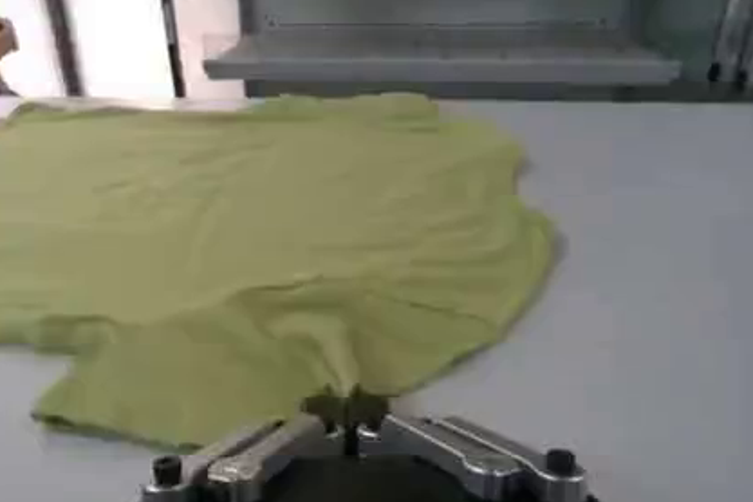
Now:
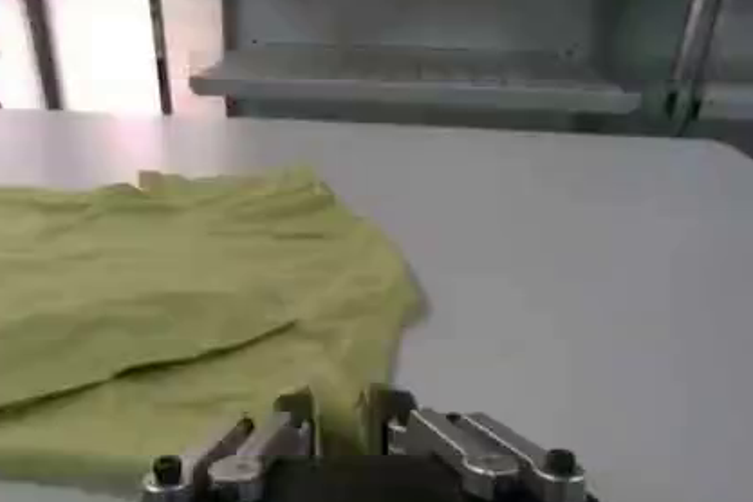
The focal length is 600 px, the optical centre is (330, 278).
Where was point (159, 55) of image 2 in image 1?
[171, 41]
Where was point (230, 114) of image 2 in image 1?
[249, 96]
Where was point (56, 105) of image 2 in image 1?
[76, 92]
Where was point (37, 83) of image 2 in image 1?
[56, 73]
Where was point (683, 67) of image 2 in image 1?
[728, 34]
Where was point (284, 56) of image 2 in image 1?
[302, 38]
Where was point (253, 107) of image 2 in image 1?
[270, 88]
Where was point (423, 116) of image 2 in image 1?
[449, 96]
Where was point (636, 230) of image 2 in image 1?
[687, 204]
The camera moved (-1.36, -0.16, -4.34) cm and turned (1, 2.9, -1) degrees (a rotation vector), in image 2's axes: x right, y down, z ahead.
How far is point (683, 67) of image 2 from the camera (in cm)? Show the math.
Match in image 1: (728, 34)
Lens distortion: small
Corrected for the turn = (728, 34) rotated by (-1, -2.9, 1) degrees = (687, 60)
Disparity in y = 60 - 67 = -7 px, too small to triangulate
Depth ~ 103.4 cm
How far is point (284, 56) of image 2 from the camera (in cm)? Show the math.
Match in image 1: (302, 38)
Lens distortion: small
Corrected for the turn = (302, 38) rotated by (-1, -2.9, 1) degrees = (276, 49)
Disparity in x = 276 - 284 = -8 px, too small to triangulate
Depth ~ 142.0 cm
